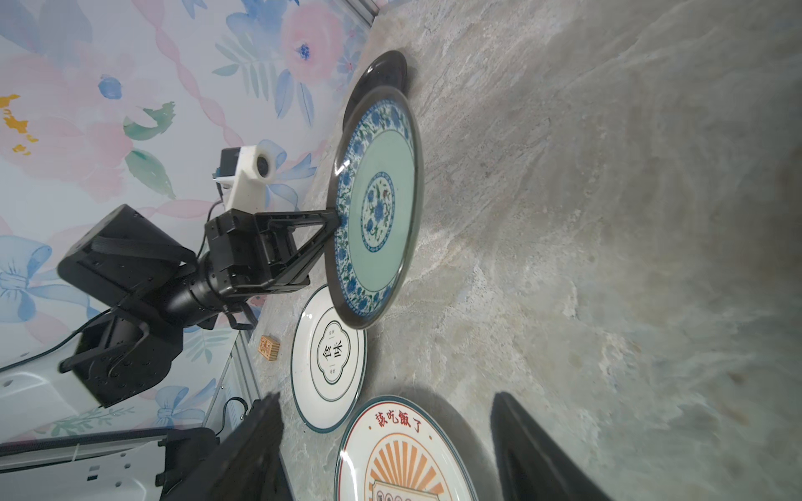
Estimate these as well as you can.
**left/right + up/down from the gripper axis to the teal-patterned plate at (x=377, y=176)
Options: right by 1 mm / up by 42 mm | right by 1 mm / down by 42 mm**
right by 1 mm / up by 42 mm

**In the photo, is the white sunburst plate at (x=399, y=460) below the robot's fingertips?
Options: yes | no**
yes

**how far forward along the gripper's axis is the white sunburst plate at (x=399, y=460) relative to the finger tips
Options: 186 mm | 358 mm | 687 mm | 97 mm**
97 mm

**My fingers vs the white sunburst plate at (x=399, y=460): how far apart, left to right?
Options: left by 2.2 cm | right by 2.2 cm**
right by 2.2 cm

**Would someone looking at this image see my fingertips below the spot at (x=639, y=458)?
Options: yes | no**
no

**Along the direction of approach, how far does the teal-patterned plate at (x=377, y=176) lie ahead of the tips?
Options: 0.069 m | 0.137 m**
0.137 m

